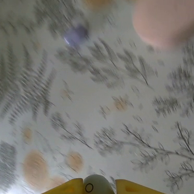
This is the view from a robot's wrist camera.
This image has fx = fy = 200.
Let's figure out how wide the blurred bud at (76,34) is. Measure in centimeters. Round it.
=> Approx. 2 centimeters
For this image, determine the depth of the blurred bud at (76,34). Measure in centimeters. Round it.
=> Approx. 18 centimeters
